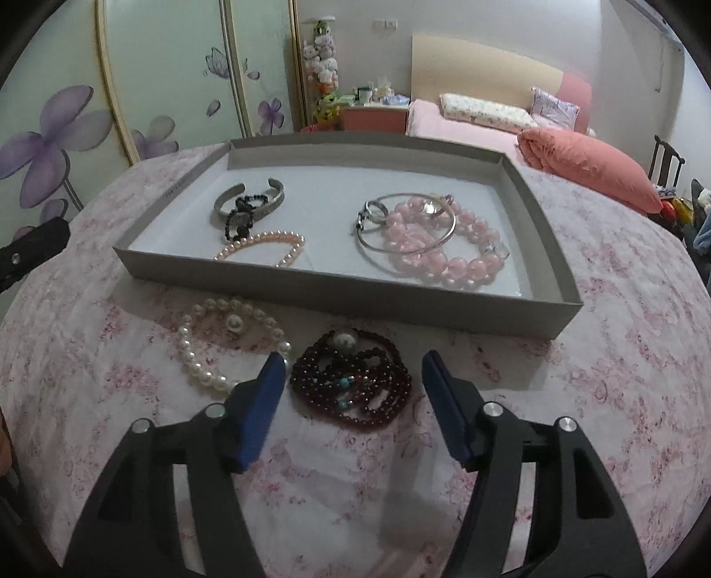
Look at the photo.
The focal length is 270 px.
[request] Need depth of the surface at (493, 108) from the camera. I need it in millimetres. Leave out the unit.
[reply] 1335
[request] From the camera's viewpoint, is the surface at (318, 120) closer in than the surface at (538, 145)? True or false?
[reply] false
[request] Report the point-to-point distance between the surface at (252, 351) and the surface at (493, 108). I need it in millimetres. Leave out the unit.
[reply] 1979
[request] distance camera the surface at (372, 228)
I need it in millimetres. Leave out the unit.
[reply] 198
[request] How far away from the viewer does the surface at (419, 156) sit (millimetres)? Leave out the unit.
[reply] 257
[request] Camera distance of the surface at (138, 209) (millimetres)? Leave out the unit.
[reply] 262
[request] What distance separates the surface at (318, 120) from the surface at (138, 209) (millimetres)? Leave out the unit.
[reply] 1953
